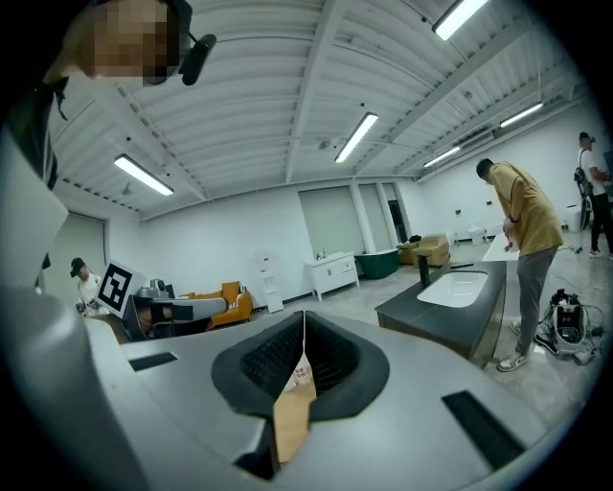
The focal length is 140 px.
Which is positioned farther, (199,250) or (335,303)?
(199,250)

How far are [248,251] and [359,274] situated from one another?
2.75 metres

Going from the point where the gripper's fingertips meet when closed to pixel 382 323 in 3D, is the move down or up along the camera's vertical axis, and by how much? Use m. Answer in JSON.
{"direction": "down", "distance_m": 0.361}

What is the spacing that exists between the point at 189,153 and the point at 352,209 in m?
3.85

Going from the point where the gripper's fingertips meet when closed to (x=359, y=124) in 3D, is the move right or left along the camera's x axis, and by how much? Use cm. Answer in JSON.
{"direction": "right", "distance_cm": 74.9}

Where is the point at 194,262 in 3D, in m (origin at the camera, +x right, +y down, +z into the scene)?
(-2.484, 0.441, 2.765)

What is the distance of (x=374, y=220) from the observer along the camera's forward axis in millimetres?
4072

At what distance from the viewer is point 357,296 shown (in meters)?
2.54

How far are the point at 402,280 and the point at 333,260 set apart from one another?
1.51 meters

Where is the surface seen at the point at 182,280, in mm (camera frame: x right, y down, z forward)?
(-2812, 865, 2657)

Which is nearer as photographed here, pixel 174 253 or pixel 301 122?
pixel 301 122

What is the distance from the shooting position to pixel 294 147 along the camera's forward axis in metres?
2.02

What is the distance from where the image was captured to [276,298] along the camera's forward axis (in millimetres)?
2815

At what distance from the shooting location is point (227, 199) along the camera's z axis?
3037 millimetres

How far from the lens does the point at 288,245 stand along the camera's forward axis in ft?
10.65

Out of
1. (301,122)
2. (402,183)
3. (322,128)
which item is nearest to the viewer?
(301,122)

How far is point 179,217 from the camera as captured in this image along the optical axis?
2.76m

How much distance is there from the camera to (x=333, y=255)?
124.05 inches

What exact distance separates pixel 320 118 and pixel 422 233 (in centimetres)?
467.1

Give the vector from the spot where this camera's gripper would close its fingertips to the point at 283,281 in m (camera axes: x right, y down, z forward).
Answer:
(-0.481, 0.814, 3.036)

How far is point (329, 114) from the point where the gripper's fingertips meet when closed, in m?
2.47

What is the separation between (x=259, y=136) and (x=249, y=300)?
305.2cm

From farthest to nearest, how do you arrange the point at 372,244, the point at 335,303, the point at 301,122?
the point at 372,244 > the point at 335,303 > the point at 301,122

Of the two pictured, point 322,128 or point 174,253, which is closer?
point 322,128

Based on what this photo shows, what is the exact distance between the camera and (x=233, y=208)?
3052 millimetres

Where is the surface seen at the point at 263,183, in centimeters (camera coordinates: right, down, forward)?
(-95.4, -134.0, 309.0)

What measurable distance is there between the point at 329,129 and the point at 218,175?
2.16 m
